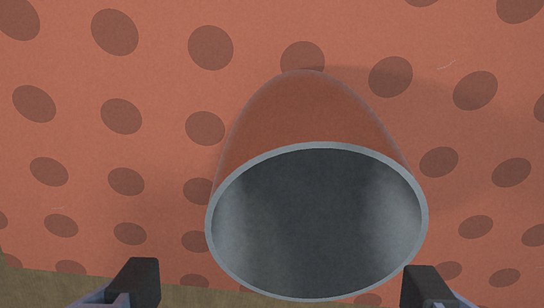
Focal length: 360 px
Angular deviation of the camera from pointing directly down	34°
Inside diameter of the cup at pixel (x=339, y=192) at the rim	80 millimetres
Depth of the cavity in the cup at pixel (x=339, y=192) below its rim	103 millimetres
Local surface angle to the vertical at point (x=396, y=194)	2°
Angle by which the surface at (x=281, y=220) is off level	84°
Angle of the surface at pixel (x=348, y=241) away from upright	2°
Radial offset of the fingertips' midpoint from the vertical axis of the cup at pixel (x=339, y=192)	23 millimetres
